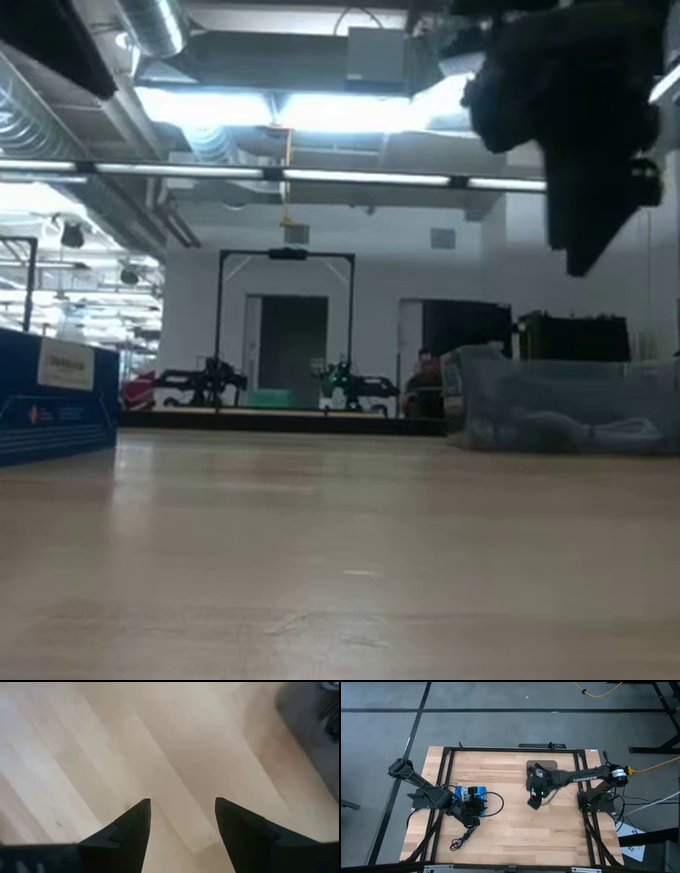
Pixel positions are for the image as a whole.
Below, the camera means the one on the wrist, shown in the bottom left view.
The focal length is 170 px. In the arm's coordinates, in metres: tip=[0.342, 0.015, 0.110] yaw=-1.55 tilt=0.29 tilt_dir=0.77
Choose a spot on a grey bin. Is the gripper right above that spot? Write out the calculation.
Grey bin: at (318, 718)
Where the gripper would land: (195, 778)
Gap right in the picture ~ 0.130 m
Gap up in the picture ~ 0.071 m
Picture right, in the arm's axes = (cos(yaw), sin(yaw)) = (cos(-1.55), sin(-1.55)) = (0.021, -1.000)
Picture up, in the arm's axes = (-sin(yaw), cos(yaw)) = (1.000, 0.021)
Move = gap right * picture right + gap up * picture up = 0.130 * (0.021, -1.000) + 0.071 * (1.000, 0.021) = (0.074, -0.129) m
New position = tip + move = (0.342, 0.015) + (0.074, -0.129) = (0.416, -0.114) m
Length of the move = sqrt(0.074**2 + (-0.129)**2) = 0.149 m
Lined up (within 0.02 m)? 0.149 >= 0.02, so no
